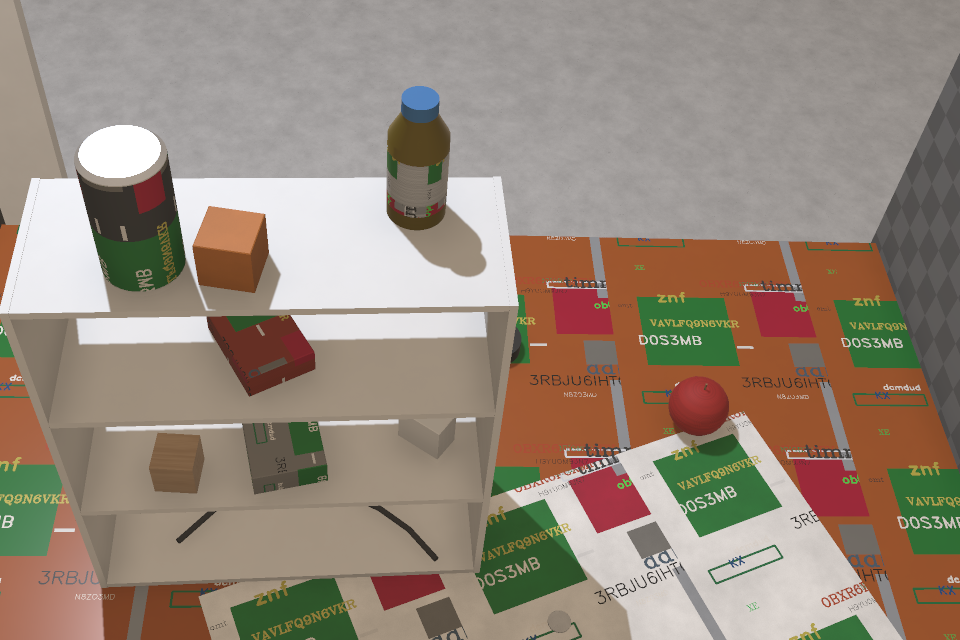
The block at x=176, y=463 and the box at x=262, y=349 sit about 0.16 metres from each other.
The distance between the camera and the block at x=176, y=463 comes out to 1.11 metres.
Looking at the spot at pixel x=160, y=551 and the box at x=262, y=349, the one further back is the spot at pixel x=160, y=551.
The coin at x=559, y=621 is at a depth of 1.24 metres.
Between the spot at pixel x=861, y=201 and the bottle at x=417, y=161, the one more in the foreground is the bottle at x=417, y=161.
